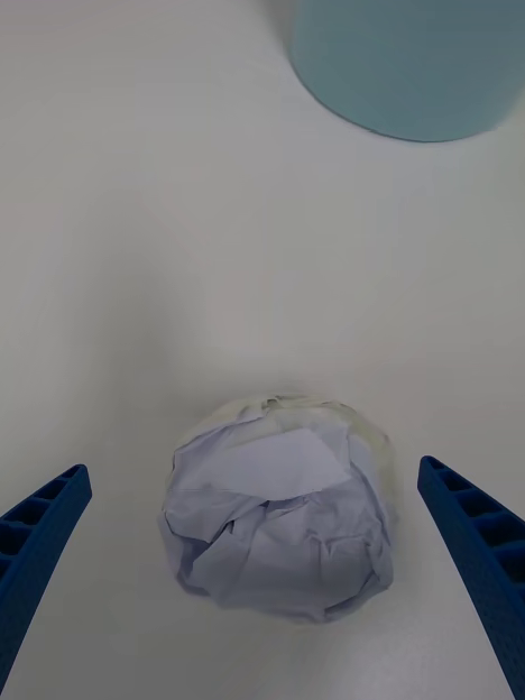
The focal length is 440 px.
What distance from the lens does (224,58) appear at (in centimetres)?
27.4

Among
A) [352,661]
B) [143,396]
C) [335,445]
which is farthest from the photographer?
[143,396]

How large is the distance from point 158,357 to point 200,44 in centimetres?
21.6

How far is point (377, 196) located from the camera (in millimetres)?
238

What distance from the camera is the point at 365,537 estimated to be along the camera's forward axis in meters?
0.113

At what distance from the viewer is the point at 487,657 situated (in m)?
0.151

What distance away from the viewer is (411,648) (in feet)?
0.497

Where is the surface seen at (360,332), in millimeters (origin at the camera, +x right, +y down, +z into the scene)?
(45, -8, 204)

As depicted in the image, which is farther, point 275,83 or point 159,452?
point 275,83

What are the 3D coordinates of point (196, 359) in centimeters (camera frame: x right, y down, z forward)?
(-2.9, 0.4, 19.4)

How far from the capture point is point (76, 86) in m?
0.260

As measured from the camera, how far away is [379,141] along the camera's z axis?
0.254 meters

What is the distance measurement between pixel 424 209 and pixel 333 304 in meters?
0.081

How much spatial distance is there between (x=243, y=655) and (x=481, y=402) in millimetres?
137

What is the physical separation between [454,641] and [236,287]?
16.4 cm

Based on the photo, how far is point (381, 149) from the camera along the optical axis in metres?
0.252

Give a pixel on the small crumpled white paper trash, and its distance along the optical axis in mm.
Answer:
[281, 513], 109 mm

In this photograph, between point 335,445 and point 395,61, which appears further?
point 395,61
